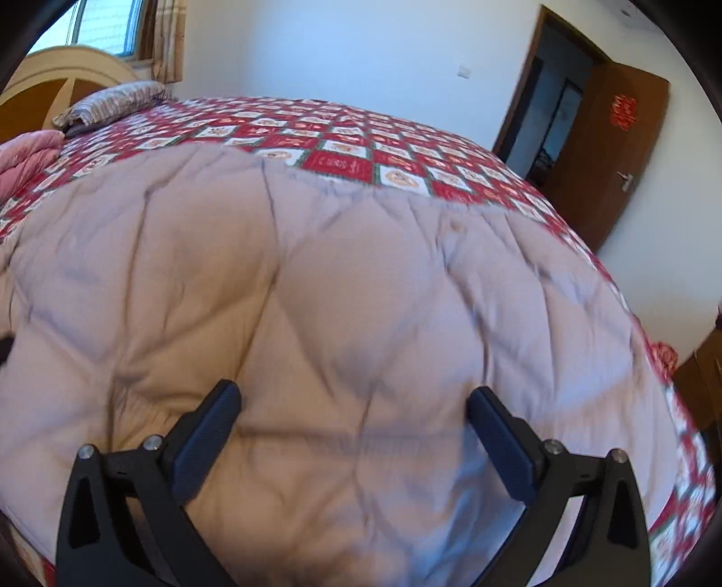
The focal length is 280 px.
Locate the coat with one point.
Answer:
(361, 271)

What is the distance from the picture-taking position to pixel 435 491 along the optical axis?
8.3 cm

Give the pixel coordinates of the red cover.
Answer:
(352,158)

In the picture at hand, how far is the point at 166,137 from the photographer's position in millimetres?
408

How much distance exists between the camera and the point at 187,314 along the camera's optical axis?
4.16 inches

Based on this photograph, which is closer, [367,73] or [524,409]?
[524,409]

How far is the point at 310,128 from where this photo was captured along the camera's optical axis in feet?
1.73

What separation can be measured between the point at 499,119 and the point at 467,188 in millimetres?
1957

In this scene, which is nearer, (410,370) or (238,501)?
(238,501)

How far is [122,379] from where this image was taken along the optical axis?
8.0 centimetres

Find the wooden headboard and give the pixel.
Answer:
(54, 86)

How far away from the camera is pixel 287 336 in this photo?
114 millimetres

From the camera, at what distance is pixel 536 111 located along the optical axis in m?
2.42

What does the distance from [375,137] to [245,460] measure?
0.66 m

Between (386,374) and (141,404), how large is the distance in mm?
100

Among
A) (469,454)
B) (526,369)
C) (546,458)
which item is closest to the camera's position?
(546,458)

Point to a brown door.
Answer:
(609, 149)

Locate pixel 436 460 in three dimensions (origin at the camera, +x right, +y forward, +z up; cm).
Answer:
(3.1, 9.0, -5.6)

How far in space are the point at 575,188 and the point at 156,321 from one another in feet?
8.99

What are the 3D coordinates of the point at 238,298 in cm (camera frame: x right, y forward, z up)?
(-5.3, 12.2, 0.6)

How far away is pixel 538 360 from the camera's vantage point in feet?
0.37
